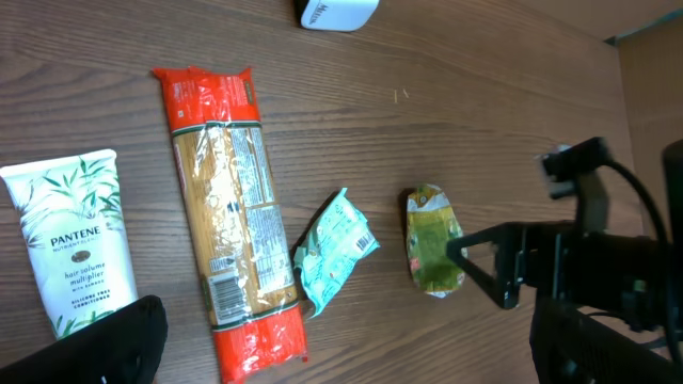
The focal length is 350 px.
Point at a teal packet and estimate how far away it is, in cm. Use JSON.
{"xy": [339, 241], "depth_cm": 37.6}
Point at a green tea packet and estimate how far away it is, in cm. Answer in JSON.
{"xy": [432, 223], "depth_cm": 40.8}
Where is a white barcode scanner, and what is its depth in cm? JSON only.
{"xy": [328, 15], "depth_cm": 39.9}
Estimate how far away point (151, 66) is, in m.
0.33
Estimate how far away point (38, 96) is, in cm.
28.4
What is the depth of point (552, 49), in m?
0.69
